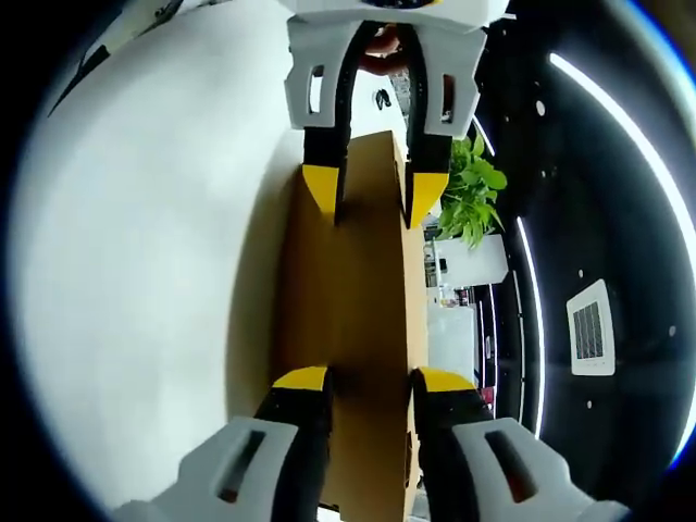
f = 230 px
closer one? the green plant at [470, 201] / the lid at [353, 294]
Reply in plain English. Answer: Checking the green plant at [470, 201] against the lid at [353, 294], the one with less depth is the lid.
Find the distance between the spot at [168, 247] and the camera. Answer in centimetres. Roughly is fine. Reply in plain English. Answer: The distance from the camera to the spot at [168, 247] is 9 centimetres.
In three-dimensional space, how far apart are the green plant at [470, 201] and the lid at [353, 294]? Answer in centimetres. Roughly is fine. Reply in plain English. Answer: Between the green plant at [470, 201] and the lid at [353, 294], the distance is 60 centimetres.
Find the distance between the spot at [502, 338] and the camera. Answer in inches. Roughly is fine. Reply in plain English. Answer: The range from the camera to the spot at [502, 338] is 201 inches.
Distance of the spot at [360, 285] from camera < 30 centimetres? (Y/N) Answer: Y
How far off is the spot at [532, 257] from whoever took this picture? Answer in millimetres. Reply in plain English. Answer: Looking through the camera, the spot at [532, 257] is about 3690 millimetres away.
